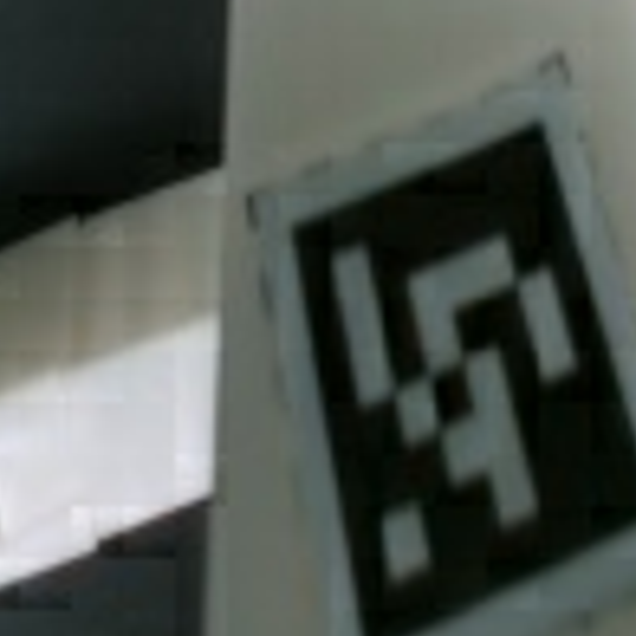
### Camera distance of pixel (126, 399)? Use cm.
roughly 17.4 centimetres

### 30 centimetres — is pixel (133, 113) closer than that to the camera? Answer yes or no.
yes

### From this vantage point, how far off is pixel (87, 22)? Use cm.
roughly 18.5 centimetres

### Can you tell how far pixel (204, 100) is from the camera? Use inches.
roughly 7.6 inches

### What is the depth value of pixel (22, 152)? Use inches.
roughly 7.5 inches

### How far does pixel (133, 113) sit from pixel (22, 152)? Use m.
roughly 0.020 metres

